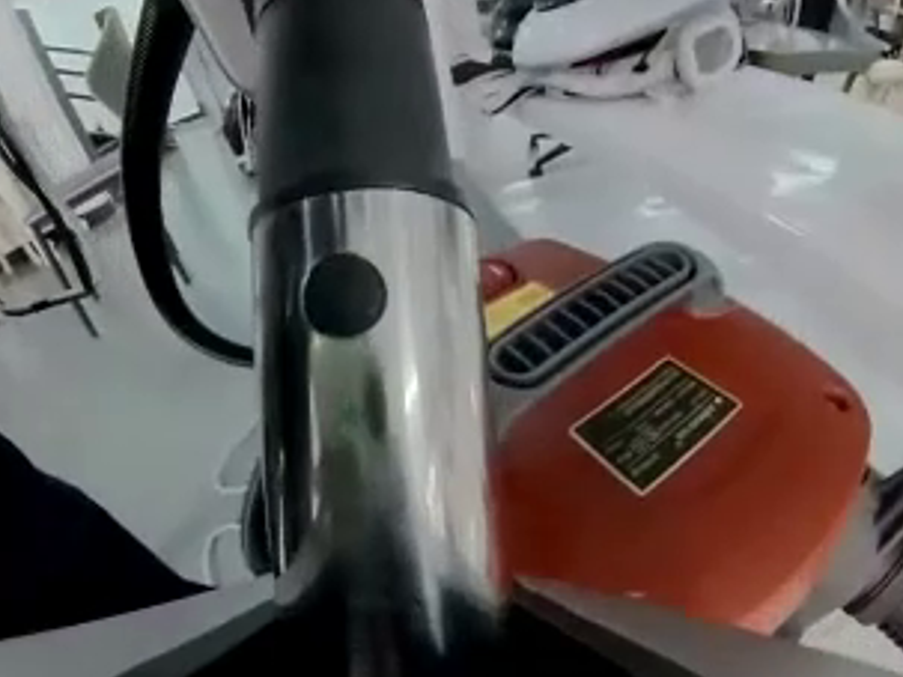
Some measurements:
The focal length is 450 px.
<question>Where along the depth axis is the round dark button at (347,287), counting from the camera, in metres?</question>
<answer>approximately 0.078 m</answer>
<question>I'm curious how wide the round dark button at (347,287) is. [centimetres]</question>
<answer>approximately 1.5 cm</answer>
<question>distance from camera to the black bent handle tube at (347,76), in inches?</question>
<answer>approximately 3.5 in</answer>
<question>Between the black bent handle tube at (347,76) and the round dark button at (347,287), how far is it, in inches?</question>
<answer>approximately 1.9 in</answer>
